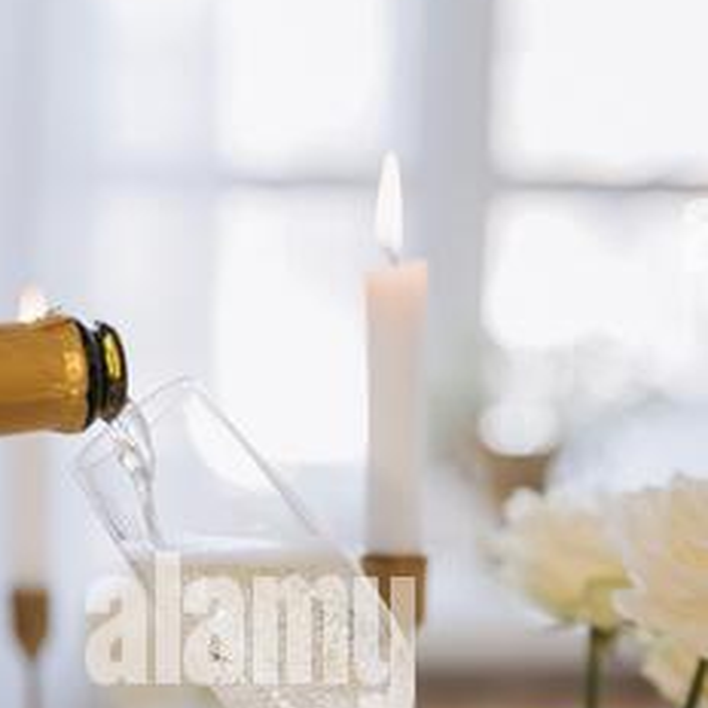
<question>Could you tell me how far apart the champagne flute glass at (303,663) and the white candle at (395,379) really are? (in mm) Number only.</question>
<answer>142</answer>
<question>Taking depth into account, what's the distance between the point at (556,575) and the point at (520,572)? (in mm) Number only.</question>
<answer>17</answer>
<question>i need the depth for the point at (520,572)
(in mm) Number only.</question>
<answer>985</answer>
<question>Please tell me the depth of the point at (556,575) as seen from the camera. (in mm) Number only.</question>
<answer>973</answer>
<question>From this vantage point, how far off is the champagne flute glass? (in mm) Number only.</question>
<answer>801</answer>
<question>what is distance of the white candle at (395,379) to the camera
(in mm) Number only.</question>
<answer>903</answer>
<question>How far is the point at (291,608) from me, looking through this camera? (in mm) Number only.</question>
<answer>801</answer>
<question>distance the point at (291,608) and the point at (587,587)
(in mm) Number only.</question>
<answer>200</answer>
